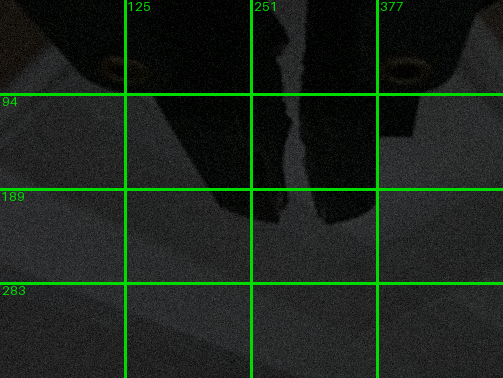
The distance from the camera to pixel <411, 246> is 0.177m.
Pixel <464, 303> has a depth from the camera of 0.215m.
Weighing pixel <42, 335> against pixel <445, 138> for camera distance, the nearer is pixel <445, 138>.
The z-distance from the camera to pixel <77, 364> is 0.199m.
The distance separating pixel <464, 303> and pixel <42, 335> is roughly 0.137m.
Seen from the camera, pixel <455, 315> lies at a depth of 0.220m.
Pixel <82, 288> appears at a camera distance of 0.194m.
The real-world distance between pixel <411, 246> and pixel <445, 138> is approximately 0.040m.
